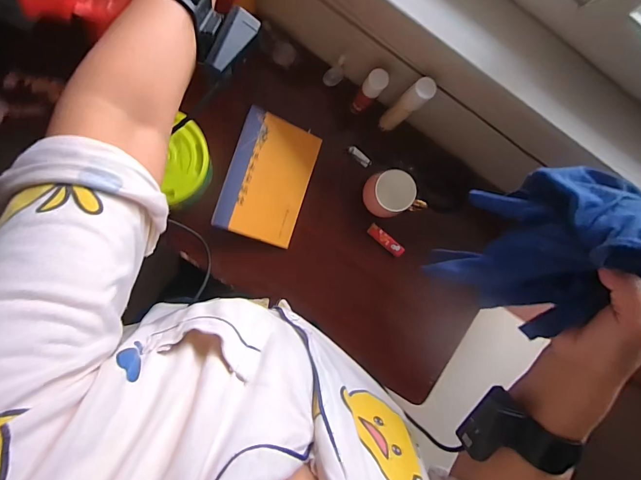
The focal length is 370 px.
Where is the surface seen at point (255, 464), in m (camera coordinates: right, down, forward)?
(-0.034, 0.115, 0.189)

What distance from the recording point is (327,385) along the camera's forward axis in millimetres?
303

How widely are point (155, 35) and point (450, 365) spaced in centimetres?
68.7

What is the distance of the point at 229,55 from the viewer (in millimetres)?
332

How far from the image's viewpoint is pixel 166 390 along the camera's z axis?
8.24 inches

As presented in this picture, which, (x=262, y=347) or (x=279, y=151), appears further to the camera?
(x=279, y=151)

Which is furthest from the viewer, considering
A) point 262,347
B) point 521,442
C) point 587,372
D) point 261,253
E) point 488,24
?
point 261,253

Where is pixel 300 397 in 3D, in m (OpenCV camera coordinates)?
(-0.015, 0.112, 0.262)

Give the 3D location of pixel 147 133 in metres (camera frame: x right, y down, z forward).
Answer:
(-0.132, -0.081, 0.273)

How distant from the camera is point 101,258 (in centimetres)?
20.1

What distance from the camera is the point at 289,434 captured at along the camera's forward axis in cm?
23.0

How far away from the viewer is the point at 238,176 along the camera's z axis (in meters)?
0.61

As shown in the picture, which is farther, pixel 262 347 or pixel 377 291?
pixel 377 291

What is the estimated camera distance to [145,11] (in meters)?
0.28

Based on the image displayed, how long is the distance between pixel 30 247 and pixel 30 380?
68 mm

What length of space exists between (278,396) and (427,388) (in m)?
0.54

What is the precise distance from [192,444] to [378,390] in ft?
0.75

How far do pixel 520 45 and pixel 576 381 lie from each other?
471 mm

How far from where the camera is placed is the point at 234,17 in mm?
336

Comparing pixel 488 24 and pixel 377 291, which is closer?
pixel 488 24

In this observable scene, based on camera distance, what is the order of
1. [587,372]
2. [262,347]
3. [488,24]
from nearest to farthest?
[262,347] < [587,372] < [488,24]

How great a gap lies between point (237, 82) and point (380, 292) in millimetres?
585

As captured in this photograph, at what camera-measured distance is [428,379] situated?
711mm
